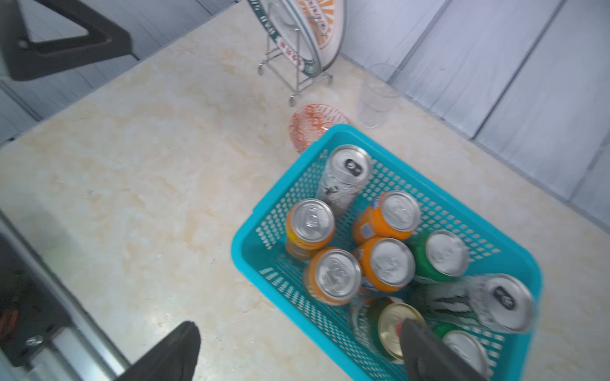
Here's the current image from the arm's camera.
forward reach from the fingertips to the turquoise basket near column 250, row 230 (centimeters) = 16.0
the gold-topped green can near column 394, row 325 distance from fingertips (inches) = 7.5
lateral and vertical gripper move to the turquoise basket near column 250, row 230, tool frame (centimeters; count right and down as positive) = [-6.5, 6.3]
